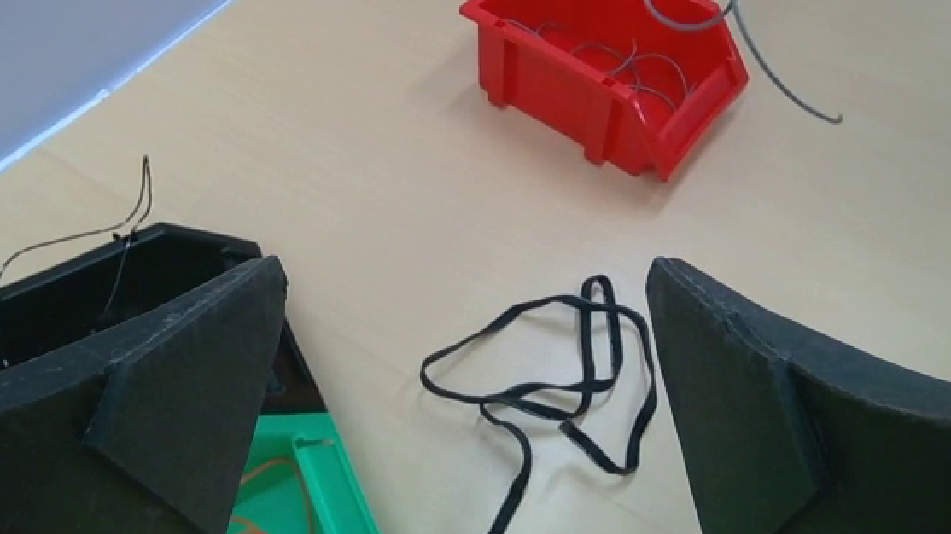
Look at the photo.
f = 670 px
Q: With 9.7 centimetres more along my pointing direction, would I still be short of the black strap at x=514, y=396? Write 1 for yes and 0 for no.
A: 0
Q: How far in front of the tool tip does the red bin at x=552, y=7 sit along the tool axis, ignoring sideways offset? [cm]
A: 38.6 centimetres
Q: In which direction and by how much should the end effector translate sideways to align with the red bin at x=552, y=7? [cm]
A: right 5.7 centimetres
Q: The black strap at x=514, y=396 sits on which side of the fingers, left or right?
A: right
